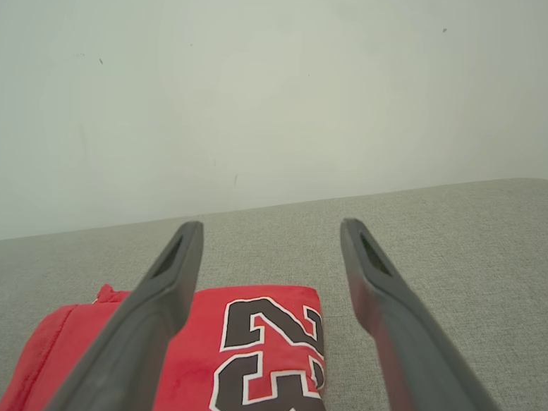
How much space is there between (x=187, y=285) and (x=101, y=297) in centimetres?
26.0

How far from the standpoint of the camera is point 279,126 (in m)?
0.624

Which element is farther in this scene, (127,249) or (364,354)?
(127,249)

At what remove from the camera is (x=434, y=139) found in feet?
1.991

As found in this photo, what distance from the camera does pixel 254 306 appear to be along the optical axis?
245 millimetres

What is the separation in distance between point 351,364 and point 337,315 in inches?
1.80

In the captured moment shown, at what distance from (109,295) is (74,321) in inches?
1.75

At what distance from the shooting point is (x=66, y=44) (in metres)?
0.610

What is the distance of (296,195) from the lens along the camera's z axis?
0.667 metres

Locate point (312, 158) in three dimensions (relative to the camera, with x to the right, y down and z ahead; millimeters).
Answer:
(69, -87, 639)

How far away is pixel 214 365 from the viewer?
208 millimetres

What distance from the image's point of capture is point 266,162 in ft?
2.135

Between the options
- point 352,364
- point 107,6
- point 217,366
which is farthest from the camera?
point 107,6

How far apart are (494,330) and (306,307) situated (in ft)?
0.444

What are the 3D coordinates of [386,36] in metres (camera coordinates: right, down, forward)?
(0.180, -0.273, 0.559)

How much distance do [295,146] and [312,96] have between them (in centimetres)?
9.2

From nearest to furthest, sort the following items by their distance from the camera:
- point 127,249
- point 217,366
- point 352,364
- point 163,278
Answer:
1. point 163,278
2. point 217,366
3. point 352,364
4. point 127,249

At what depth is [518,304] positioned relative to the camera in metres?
0.254

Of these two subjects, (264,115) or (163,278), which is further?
(264,115)

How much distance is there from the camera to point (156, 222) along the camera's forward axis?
514 millimetres

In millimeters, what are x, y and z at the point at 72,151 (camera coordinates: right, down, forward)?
(-391, -106, 678)

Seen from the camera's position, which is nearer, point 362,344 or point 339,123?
point 362,344

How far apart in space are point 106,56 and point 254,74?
0.261 m
